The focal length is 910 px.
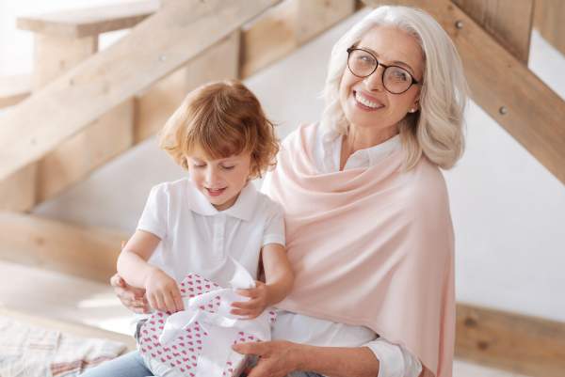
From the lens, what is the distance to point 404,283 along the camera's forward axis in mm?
2051

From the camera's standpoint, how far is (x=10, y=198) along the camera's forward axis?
4219 millimetres

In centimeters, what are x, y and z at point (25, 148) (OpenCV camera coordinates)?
(-102, -16, 362)

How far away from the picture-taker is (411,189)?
2072 millimetres

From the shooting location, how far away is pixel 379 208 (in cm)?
211

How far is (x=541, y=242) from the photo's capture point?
352 centimetres

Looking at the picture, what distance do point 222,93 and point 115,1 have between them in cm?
228

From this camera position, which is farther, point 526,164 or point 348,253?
point 526,164

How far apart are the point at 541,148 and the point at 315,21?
120cm

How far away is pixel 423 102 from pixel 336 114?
263mm

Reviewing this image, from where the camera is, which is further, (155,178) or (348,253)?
(155,178)

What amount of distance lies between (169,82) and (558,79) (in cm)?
161

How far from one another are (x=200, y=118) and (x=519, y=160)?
192cm

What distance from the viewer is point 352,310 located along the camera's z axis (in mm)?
2098

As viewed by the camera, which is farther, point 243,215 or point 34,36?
point 34,36

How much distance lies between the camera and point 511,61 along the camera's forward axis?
8.93 feet

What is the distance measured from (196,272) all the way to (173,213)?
0.46 feet

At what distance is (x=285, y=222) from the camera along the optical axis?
220cm

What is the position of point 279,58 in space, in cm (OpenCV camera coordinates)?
(-1, -53, 372)

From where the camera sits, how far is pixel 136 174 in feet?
13.6

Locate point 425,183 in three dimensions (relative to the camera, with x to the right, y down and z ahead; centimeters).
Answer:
(32, -1, 207)
